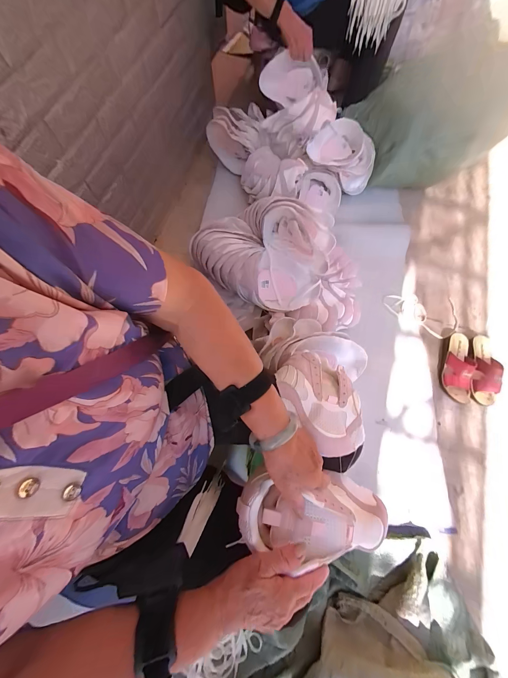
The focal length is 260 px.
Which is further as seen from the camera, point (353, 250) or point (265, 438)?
point (353, 250)

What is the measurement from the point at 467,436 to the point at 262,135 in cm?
123.4

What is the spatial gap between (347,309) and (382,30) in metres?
0.966

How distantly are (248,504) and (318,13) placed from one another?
54.37 inches

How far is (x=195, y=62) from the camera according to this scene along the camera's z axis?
816mm

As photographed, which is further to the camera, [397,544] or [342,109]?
[342,109]

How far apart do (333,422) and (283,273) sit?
459mm

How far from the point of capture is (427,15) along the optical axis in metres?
1.149

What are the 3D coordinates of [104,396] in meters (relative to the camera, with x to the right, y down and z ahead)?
(-0.122, 0.046, 0.211)

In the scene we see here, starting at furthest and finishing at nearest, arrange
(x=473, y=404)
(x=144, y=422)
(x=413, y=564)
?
(x=473, y=404) → (x=413, y=564) → (x=144, y=422)

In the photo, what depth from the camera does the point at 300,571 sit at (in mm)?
294

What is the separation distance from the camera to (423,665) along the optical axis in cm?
55.8

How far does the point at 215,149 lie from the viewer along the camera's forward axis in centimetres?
99.8

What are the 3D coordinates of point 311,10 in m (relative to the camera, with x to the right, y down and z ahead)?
(0.188, -1.067, 0.844)

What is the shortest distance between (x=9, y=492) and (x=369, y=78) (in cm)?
167.4

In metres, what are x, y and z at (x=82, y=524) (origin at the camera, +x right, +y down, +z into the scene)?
(-0.141, 0.152, 0.214)

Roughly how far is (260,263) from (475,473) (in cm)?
89.0

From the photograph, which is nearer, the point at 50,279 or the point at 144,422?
the point at 50,279

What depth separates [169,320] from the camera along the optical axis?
28.0cm

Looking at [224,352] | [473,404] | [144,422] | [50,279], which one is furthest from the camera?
[473,404]

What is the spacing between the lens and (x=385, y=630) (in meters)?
0.604

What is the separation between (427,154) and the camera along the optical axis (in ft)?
2.984

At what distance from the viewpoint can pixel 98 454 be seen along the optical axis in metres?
0.217
